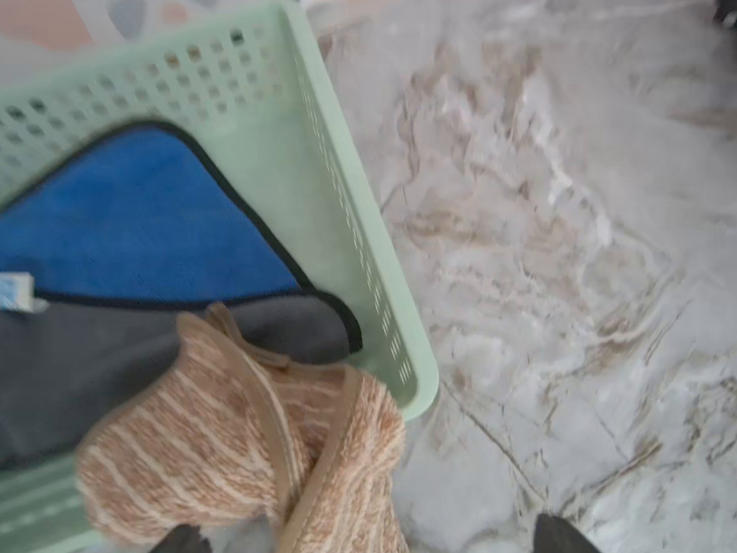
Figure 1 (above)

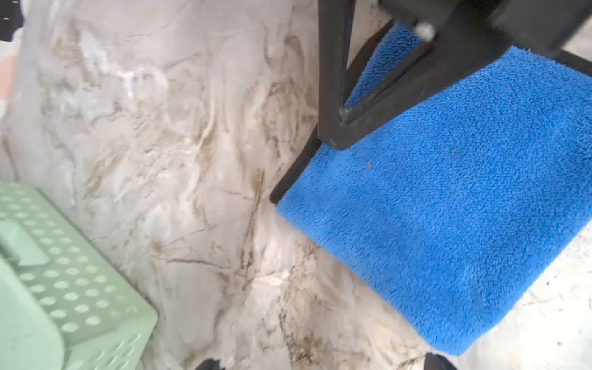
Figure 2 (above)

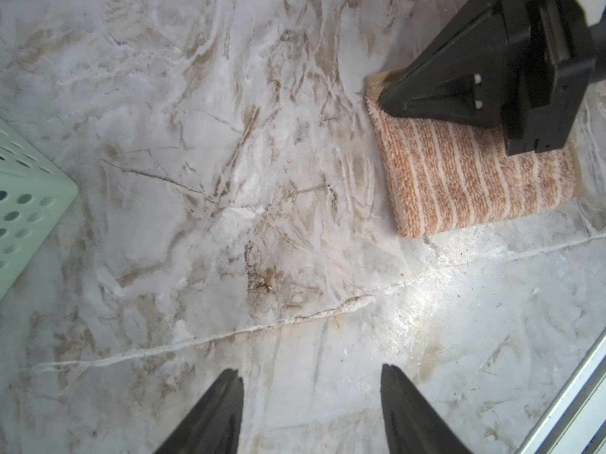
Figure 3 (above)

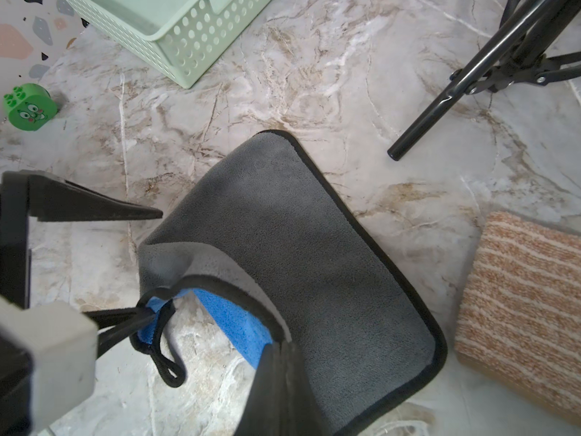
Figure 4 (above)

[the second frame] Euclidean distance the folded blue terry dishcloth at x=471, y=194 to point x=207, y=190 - 19.9 centimeters.
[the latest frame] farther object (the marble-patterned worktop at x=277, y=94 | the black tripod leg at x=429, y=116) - The marble-patterned worktop.
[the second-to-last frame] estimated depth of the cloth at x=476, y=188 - 19.2 centimeters.
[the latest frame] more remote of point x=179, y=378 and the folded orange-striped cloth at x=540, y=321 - Point x=179, y=378.
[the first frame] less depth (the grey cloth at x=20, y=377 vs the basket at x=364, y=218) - The basket.
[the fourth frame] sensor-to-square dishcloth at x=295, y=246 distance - 26.0 centimeters.
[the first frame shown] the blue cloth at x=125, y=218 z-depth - 30.6 centimeters.
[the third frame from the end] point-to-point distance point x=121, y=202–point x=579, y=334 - 36.3 centimeters.
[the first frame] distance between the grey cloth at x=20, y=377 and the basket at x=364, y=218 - 24.0 centimeters.
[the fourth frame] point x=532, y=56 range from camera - 24.9 centimeters.
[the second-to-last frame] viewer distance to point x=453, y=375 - 19.7 centimeters.
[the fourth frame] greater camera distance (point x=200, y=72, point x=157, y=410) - Point x=200, y=72.
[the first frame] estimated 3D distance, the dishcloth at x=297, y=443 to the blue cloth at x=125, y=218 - 21.5 centimeters.
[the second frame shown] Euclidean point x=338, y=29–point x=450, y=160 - 9.7 centimeters.
